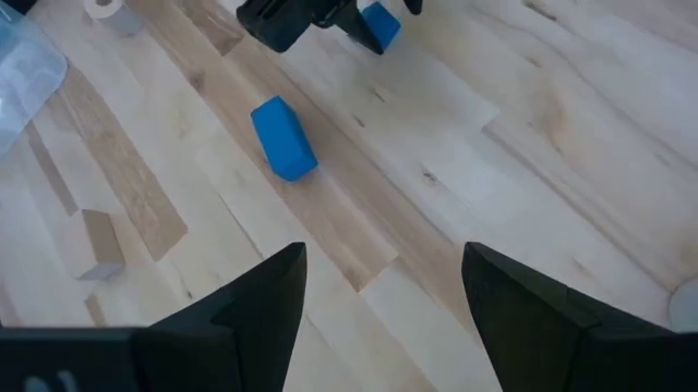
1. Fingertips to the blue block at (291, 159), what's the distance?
18.6 cm
